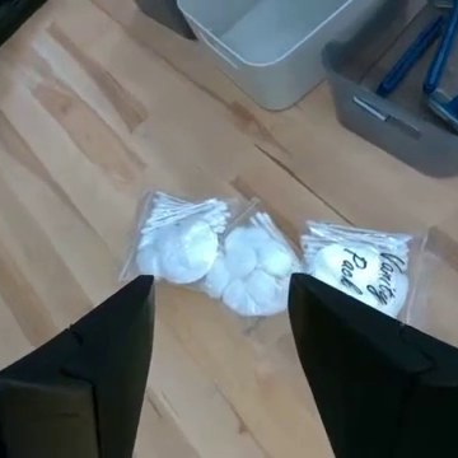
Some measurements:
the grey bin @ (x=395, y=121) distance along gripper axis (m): 0.215
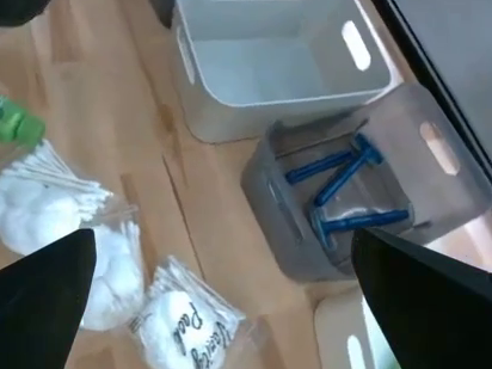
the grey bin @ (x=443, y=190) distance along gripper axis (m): 0.262
